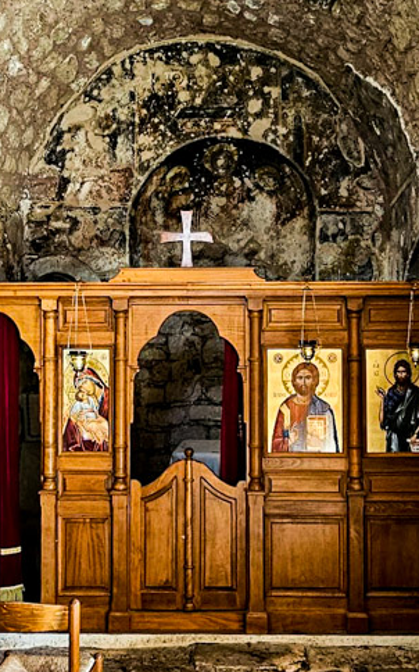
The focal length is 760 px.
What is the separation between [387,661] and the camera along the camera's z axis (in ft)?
14.6

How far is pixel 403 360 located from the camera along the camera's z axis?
16.3 feet

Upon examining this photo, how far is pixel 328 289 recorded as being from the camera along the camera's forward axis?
16.2 feet

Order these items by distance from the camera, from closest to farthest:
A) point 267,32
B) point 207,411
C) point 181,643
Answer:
1. point 181,643
2. point 267,32
3. point 207,411

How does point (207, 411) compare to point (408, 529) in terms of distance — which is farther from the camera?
point (207, 411)

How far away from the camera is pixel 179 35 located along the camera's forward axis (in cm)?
641

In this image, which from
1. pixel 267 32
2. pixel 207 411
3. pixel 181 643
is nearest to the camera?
pixel 181 643

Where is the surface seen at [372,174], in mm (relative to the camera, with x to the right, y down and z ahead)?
(1378, -1364, 6509)

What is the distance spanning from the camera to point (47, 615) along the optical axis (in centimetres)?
284

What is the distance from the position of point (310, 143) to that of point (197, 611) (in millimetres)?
3939

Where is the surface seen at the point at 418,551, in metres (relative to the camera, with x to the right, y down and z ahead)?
(1.35, 1.40, 4.89)

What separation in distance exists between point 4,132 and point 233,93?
204 centimetres

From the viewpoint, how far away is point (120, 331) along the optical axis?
4.94m

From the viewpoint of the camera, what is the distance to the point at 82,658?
10.4 ft

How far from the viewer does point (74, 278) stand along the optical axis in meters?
6.59

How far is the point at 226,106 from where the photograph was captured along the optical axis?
21.6ft

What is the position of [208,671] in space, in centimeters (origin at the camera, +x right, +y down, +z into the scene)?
(0, 194, 431)

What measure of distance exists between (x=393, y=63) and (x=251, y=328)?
6.55 feet

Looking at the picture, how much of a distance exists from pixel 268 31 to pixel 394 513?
3.82 metres

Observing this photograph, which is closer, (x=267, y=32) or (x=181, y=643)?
(x=181, y=643)

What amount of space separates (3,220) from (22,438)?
2.03m

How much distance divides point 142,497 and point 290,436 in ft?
3.42

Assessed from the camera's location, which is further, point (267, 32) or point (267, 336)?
point (267, 32)
